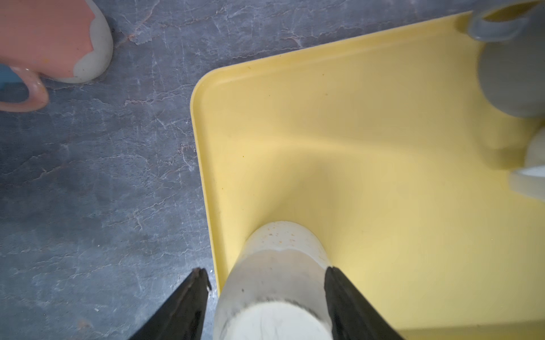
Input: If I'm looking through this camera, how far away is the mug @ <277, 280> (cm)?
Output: 10.7 cm.
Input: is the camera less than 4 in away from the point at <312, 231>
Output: Nope.
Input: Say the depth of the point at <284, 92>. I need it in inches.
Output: 7.4 in.
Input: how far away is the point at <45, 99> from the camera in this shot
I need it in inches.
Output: 6.9 in.
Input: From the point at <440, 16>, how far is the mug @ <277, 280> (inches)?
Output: 9.9 in.
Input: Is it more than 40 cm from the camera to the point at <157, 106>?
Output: Nope.
